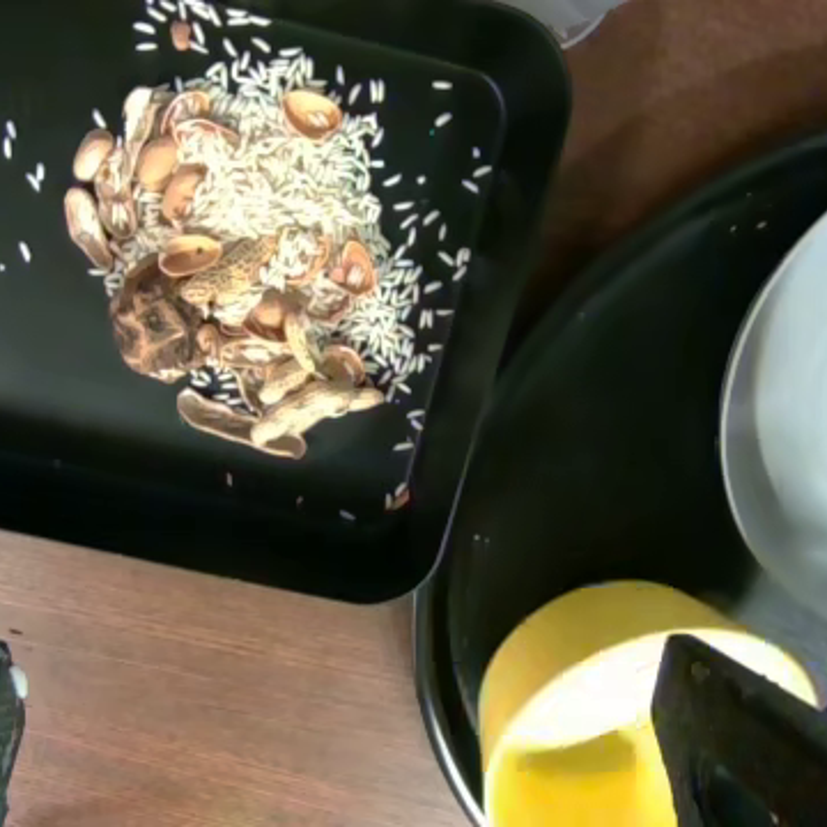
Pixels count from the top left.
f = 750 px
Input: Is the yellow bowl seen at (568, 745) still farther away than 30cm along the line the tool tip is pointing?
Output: No
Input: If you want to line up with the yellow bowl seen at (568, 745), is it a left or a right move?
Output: Right
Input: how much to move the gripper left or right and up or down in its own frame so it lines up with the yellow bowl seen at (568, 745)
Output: Right 8.9cm, down 17.2cm
